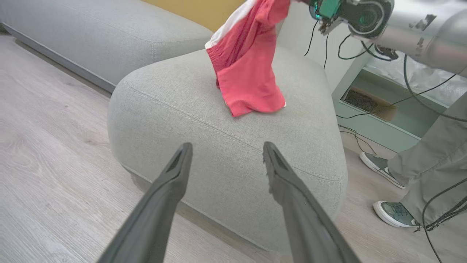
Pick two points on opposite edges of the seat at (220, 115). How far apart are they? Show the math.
True span ≈ 51.4 cm
Endpoints: (139, 68), (346, 189)
Apparent span = √((346 − 139)² + (189 − 68)²) = 240 px
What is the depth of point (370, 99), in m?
1.31
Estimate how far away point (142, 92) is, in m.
0.37
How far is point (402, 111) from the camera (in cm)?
125.0
